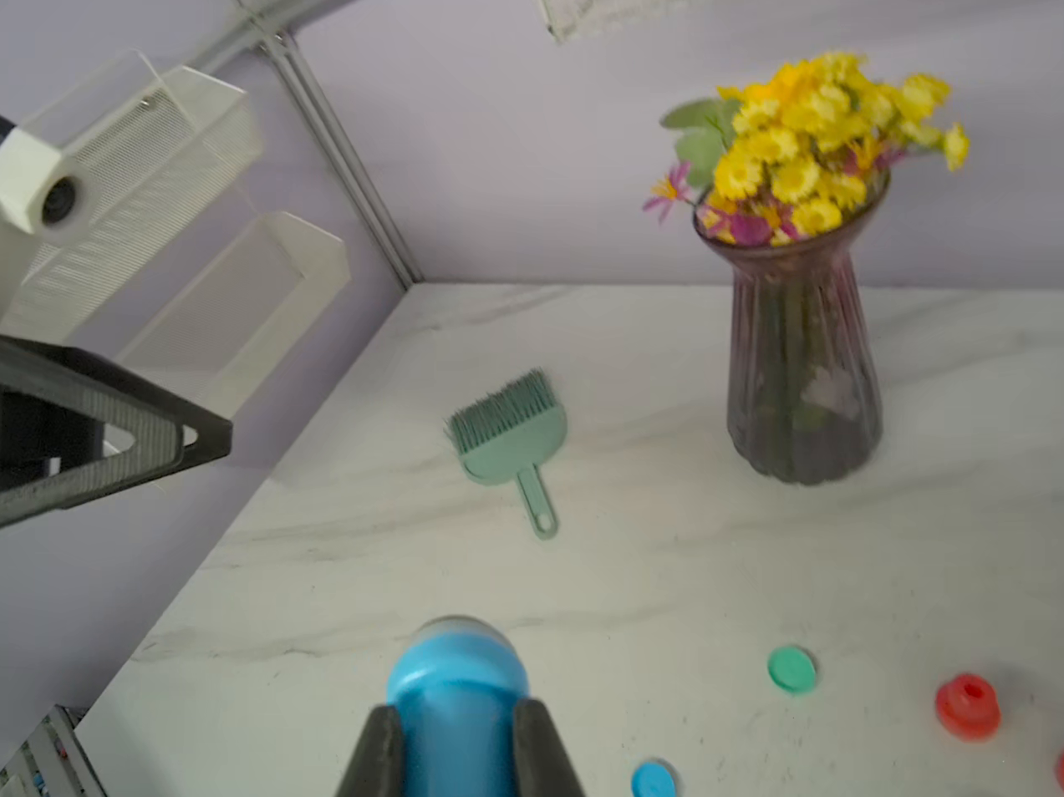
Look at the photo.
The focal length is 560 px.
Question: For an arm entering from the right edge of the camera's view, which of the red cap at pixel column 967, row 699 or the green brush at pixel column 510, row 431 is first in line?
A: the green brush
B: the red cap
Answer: B: the red cap

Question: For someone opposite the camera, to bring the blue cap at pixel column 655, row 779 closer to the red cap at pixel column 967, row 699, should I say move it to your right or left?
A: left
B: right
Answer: A: left

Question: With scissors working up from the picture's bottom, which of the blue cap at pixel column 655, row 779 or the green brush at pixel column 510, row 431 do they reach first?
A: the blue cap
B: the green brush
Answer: A: the blue cap

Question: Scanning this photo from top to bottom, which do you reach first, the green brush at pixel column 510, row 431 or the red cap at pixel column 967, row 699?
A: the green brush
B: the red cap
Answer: A: the green brush

